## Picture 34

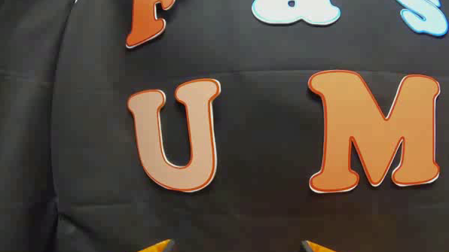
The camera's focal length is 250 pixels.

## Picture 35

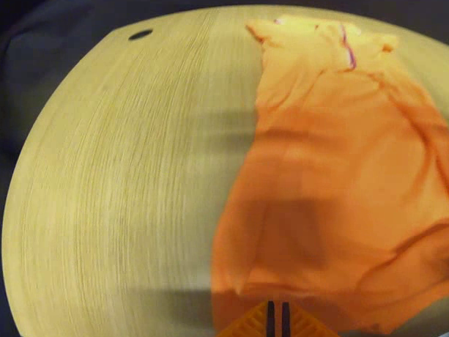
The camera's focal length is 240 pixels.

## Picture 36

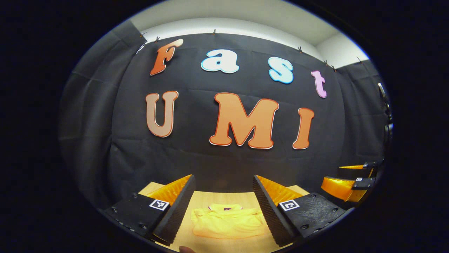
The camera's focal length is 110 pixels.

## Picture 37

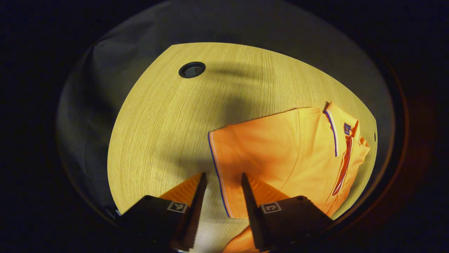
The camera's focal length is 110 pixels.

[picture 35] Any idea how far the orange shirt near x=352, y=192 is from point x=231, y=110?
approximately 16.9 cm
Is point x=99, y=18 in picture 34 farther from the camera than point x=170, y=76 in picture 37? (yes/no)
yes
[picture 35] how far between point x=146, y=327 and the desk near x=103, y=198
approximately 15.3 cm
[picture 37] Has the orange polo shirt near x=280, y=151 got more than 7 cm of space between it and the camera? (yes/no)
yes
